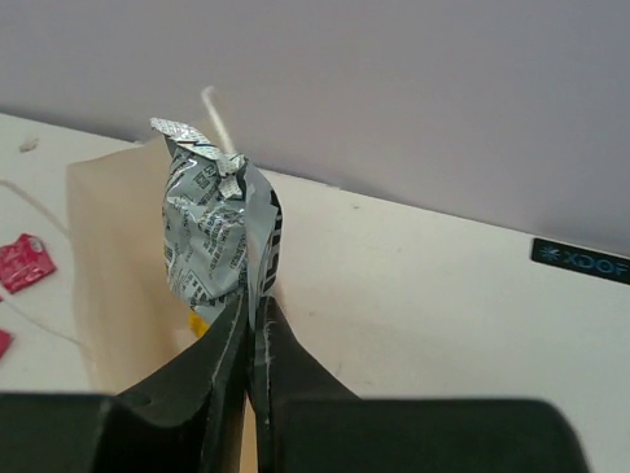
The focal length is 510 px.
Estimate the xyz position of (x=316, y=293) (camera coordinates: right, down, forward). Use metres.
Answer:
(0.002, 0.065, 0.577)

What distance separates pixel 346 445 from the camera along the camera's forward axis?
0.105ft

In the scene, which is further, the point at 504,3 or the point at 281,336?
the point at 504,3

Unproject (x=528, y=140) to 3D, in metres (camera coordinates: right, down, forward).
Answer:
(0.210, -0.095, 0.520)

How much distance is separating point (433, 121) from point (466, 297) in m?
0.193

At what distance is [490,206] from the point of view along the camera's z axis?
607mm

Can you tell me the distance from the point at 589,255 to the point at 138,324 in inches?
19.40

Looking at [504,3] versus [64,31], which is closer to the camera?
[504,3]

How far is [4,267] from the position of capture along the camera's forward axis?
23.87 inches

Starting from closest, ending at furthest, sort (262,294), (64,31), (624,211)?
(262,294), (624,211), (64,31)

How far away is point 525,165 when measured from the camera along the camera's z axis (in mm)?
545

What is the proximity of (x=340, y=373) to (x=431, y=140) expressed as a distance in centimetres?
26.6

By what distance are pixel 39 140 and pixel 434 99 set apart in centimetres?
59.2

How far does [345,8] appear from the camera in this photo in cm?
47.1

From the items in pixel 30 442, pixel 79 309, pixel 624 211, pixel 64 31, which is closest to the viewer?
pixel 30 442

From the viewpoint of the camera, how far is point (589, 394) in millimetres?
501

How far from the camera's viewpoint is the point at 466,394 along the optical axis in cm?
50.5

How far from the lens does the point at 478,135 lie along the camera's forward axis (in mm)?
534

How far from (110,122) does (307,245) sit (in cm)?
36.0

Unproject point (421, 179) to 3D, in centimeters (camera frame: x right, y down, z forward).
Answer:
(12.4, -6.7, 60.9)

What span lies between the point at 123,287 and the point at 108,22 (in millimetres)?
355

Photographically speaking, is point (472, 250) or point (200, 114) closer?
point (472, 250)

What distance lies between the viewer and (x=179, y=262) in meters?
0.164
